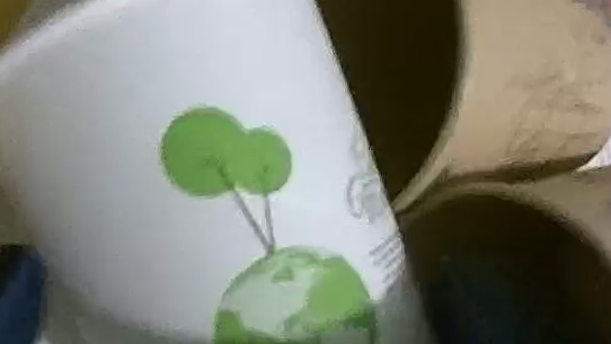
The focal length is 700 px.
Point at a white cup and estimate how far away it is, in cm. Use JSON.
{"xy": [176, 143], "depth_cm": 9.8}
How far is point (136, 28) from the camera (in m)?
0.100
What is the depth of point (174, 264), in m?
0.097
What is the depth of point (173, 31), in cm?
10.1
